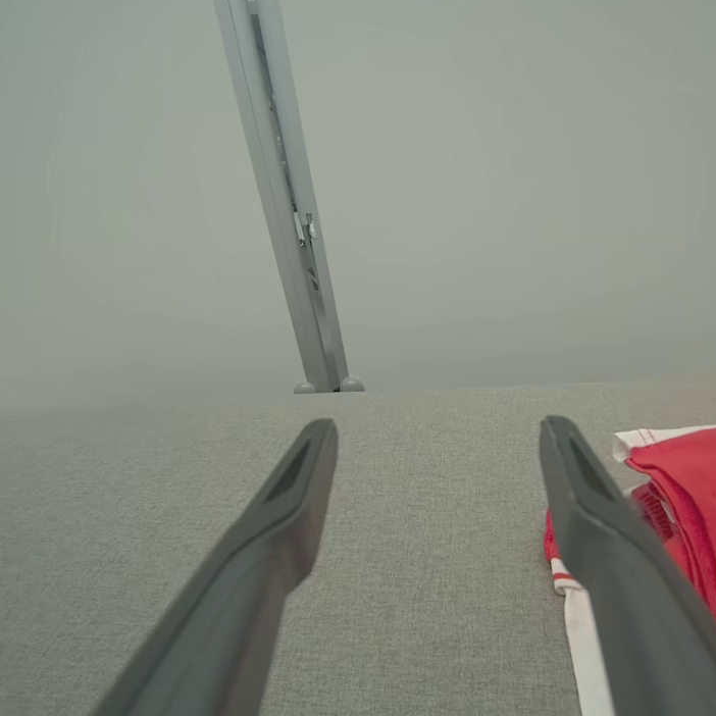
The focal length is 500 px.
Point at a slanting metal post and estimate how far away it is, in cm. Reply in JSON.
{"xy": [253, 29], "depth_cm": 62.8}
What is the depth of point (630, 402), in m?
0.45
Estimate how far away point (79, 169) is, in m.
0.71
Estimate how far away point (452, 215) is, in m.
0.69
